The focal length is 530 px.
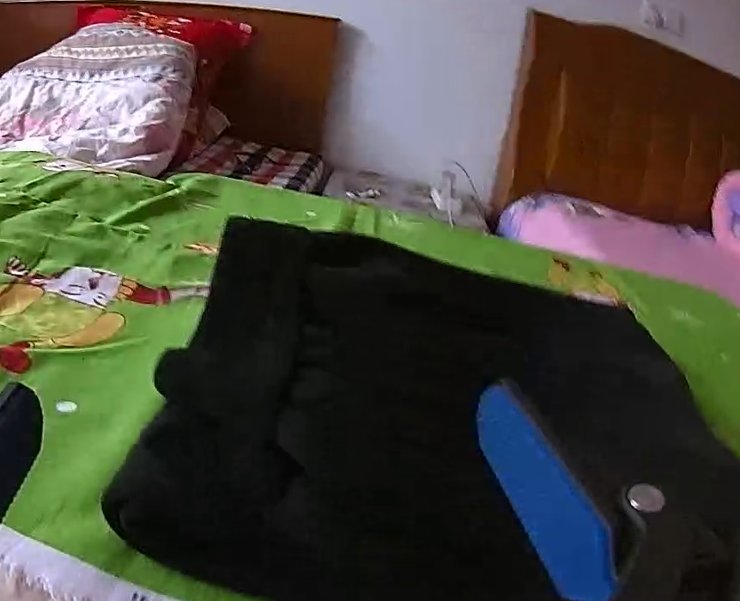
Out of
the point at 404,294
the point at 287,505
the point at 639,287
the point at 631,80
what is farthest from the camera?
the point at 631,80

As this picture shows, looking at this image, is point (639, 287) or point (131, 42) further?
point (131, 42)

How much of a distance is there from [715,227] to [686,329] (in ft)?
4.677

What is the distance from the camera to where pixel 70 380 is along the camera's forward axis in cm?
25.2

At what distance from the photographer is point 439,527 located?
0.531 feet

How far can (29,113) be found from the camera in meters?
1.129

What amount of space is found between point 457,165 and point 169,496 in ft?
5.711

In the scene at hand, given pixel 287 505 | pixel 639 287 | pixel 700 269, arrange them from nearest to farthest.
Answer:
pixel 287 505, pixel 639 287, pixel 700 269

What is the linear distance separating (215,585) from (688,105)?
200.3cm

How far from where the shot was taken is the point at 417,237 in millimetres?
611

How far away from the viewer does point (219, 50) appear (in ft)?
4.773

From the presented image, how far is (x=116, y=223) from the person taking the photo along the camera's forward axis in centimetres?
45.0

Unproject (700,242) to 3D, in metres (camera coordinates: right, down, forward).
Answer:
(1.102, -0.148, 1.491)

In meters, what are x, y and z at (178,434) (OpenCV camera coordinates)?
(-0.062, 0.046, 0.165)

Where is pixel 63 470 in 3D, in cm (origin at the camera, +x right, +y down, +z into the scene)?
(-13.0, 7.9, 19.8)

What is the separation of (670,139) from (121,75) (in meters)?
1.770

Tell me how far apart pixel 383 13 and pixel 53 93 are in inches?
41.99

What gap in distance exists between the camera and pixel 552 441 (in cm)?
9.3

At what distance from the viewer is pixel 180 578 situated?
0.172 metres

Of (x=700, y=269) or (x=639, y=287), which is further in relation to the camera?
(x=700, y=269)

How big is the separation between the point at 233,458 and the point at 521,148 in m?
1.659

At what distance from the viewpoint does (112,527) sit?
0.170 meters

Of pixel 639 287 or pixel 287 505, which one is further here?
pixel 639 287
